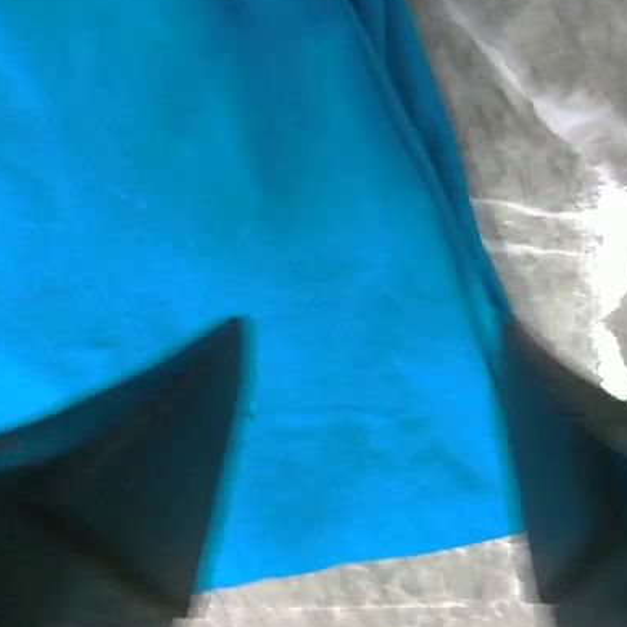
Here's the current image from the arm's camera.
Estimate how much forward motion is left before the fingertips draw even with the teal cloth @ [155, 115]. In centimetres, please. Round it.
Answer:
~5 centimetres
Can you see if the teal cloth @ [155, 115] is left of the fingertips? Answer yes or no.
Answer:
Yes
